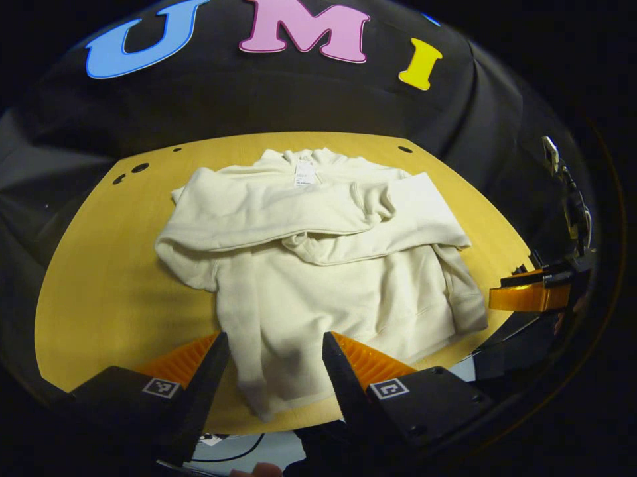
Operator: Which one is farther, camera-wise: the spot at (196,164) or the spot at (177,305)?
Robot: The spot at (196,164)
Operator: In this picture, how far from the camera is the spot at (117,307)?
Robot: 16.5 cm
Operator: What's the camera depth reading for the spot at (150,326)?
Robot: 16.4 cm
